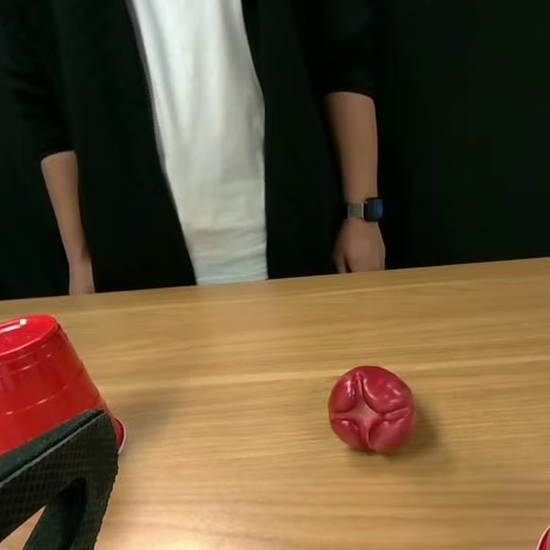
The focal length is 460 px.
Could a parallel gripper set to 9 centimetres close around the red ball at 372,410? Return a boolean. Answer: True
